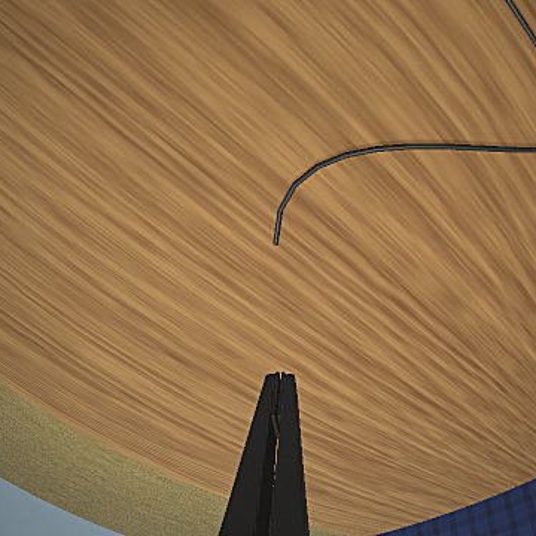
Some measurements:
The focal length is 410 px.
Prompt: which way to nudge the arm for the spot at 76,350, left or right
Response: left

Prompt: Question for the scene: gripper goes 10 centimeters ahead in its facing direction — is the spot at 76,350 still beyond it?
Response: yes

